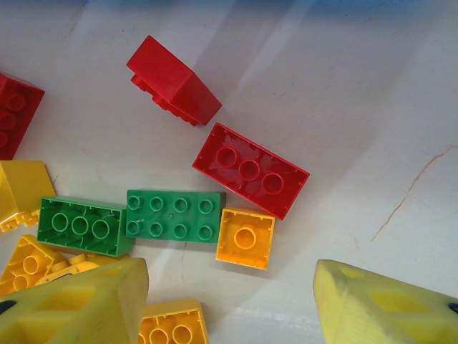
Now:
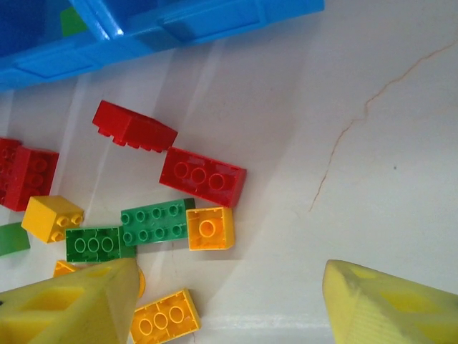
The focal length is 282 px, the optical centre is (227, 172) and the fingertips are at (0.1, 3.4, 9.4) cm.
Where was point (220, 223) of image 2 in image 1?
[266, 235]
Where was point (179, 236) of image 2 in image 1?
[207, 240]
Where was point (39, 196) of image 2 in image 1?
[9, 144]
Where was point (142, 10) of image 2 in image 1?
out of view
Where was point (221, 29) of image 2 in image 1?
out of view
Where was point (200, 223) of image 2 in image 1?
[237, 230]
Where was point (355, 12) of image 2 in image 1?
out of view
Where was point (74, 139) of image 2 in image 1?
[71, 78]
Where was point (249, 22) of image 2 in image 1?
out of view
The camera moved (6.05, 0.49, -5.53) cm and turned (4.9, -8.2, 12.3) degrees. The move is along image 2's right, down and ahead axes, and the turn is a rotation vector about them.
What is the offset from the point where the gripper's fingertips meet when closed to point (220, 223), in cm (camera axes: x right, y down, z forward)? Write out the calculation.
In image 1: (266, 235)
Lens distortion: small
With the camera's turn undone = (266, 235) rotated by (-4.9, 8.2, -12.3) degrees = (325, 248)
Shift in x = 325 - 220 = 105 px
Pixels from centre = 325 - 227 = 98 px
Depth = (focal length * move right - pixels from centre * move ahead) / shift = (282 * 6.05 - 98 * (-5.53)) / 105 = (1706.1 - (-541.94)) / 105 = 2248.04 / 105 = 21.4 cm
Right of the camera = (x - centre x) * depth / focal length = (220 - 227) * 21.4 / 282 = -0.5 cm
Down from the camera = (y - centre y) * depth / focal length = (223 - 172) * 21.4 / 282 = 3.9 cm
Offset = (right, down, depth) - fingertips = (-0.5, 3.9, 21.4) - (0.1, 3.4, 9.4) = (-0.6, 0.5, 12.0) cm
Would closing now pinch that exact spot? no
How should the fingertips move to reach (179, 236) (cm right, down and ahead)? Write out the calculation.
In image 1: (207, 240)
Lens distortion: small
With the camera's turn undone = (207, 240) rotated by (-4.9, 8.2, -12.3) degrees = (265, 265)
Shift in x = 265 - 179 = 86 px
Pixels from centre = 265 - 227 = 38 px
Depth = (focal length * move right - pixels from centre * move ahead) / shift = (282 * 6.05 - 38 * (-5.53)) / 86 = (1706.1 - (-210.14)) / 86 = 1916.24 / 86 = 22.3 cm
Right of the camera = (x - centre x) * depth / focal length = (179 - 227) * 22.3 / 282 = -3.8 cm
Down from the camera = (y - centre y) * depth / focal length = (236 - 172) * 22.3 / 282 = 5.1 cm
Offset = (right, down, depth) - fingertips = (-3.8, 5.1, 22.3) - (0.1, 3.4, 9.4) = (-3.9, 1.7, 12.9) cm
Would closing now pinch that exact spot? no
